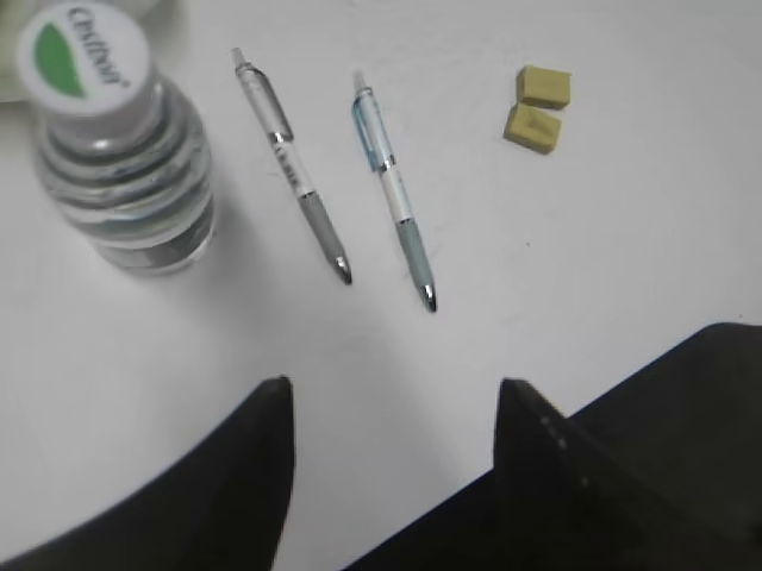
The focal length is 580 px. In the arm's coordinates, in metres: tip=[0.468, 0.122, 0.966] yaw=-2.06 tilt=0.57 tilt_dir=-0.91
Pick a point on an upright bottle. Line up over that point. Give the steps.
Upright bottle: pixel (119, 155)
Spot straight below the gripper: (291, 374)
Offset right in the picture ~ -0.066 m
Offset up in the picture ~ 0.068 m
Picture right, in the arm's axes = (cos(yaw), sin(yaw)) = (cos(-2.06), sin(-2.06)) = (-0.470, -0.883)
Picture up, in the arm's axes = (-sin(yaw), cos(yaw)) = (0.883, -0.470)
Move = offset right * picture right + offset up * picture up = -0.066 * (-0.470, -0.883) + 0.068 * (0.883, -0.470) = (0.091, 0.026) m
New position = tip + move = (0.468, 0.122) + (0.091, 0.026) = (0.559, 0.148) m
Distance to move = sqrt(0.091**2 + 0.026**2) = 0.095 m
Lined up to begin with (within 0.02 m)? 0.095 >= 0.02, so no
